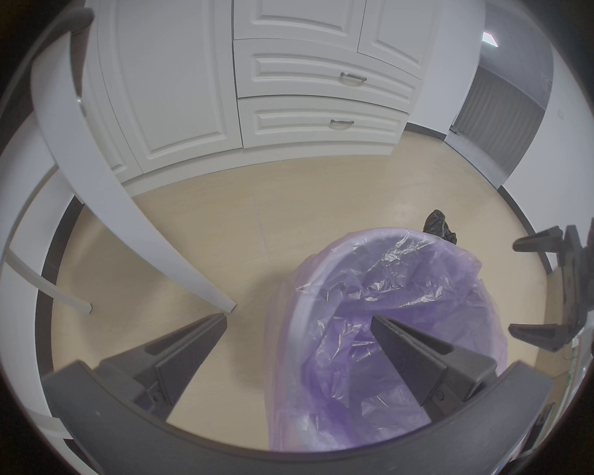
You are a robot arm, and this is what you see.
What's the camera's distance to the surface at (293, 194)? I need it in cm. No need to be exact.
52cm.
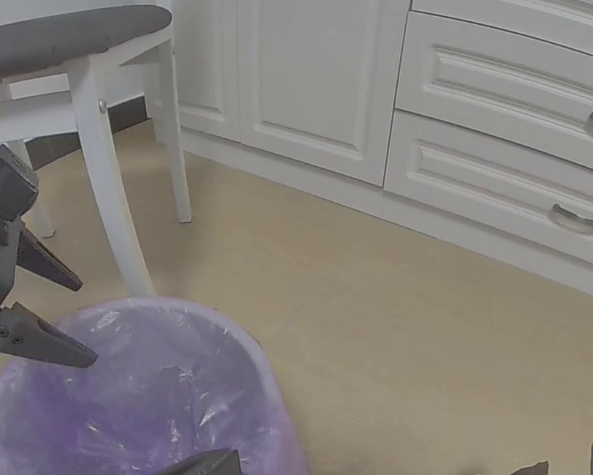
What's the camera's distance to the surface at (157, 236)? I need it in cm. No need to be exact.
82cm.
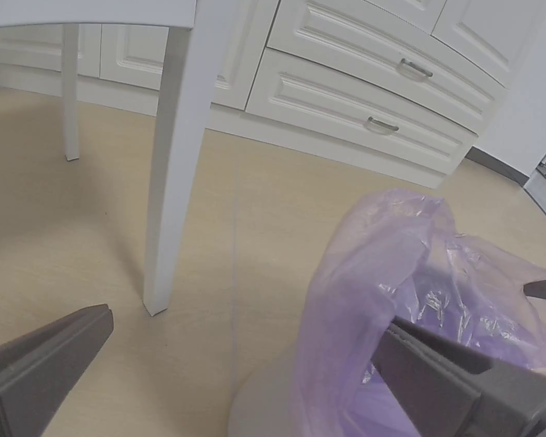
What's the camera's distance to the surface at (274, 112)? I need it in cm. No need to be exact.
69cm.
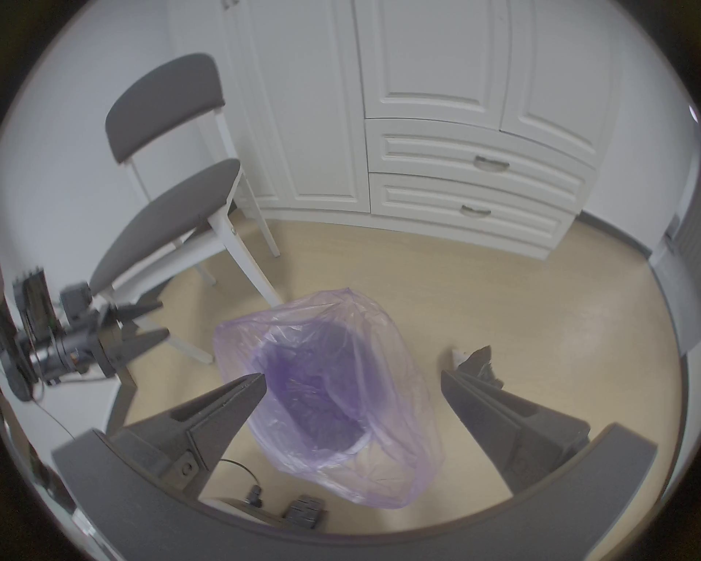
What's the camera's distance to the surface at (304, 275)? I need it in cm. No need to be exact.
71cm.
